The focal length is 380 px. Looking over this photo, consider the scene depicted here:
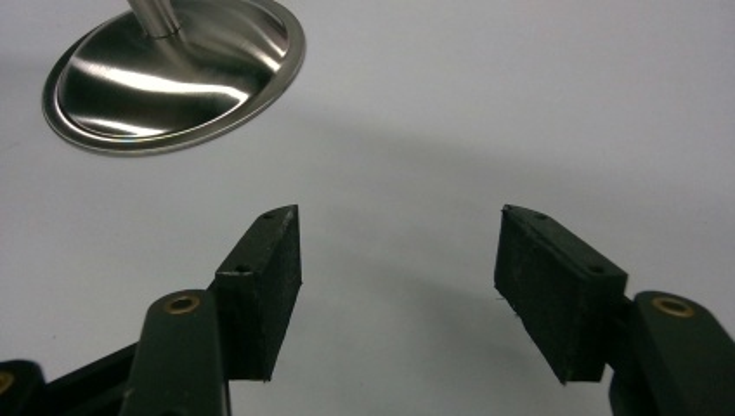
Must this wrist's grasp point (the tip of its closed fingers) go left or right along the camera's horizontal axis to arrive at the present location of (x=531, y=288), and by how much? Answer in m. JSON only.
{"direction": "right", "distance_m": 0.027}

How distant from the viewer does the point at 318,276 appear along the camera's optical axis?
13.6 cm

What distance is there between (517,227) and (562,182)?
0.08 m

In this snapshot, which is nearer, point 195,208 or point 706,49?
point 195,208

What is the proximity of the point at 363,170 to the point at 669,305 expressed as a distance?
0.12 metres

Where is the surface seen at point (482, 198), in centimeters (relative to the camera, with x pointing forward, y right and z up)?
(15.0, 4.6, 0.4)

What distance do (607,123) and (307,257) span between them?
0.472ft

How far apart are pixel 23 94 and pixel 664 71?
33.5 centimetres

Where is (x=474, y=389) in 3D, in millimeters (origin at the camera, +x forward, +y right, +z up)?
(113, 32, -55)

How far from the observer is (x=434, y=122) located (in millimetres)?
174

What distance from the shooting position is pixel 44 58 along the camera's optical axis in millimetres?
223

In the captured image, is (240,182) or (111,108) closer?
(240,182)

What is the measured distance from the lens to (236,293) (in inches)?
2.56

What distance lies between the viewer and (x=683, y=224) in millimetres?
138

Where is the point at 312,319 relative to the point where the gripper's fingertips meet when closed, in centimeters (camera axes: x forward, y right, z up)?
(1.5, -2.7, -3.1)

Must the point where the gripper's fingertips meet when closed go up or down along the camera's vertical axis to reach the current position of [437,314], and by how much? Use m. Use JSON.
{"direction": "down", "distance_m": 0.029}

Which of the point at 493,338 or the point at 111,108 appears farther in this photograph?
the point at 111,108

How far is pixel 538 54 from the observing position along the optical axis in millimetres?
197

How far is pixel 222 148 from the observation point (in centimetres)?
17.4

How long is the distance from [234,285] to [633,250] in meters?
0.14

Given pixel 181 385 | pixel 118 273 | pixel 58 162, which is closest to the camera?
pixel 181 385

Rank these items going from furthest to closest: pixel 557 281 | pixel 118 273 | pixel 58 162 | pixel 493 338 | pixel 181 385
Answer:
pixel 58 162 → pixel 118 273 → pixel 493 338 → pixel 557 281 → pixel 181 385

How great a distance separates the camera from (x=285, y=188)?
0.16 meters

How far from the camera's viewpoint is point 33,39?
235 millimetres

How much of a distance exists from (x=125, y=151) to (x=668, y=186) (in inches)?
9.22

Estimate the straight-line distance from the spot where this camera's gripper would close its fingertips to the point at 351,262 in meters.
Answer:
0.03

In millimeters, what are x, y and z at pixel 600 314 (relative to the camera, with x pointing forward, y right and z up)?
(66, 41, -19)
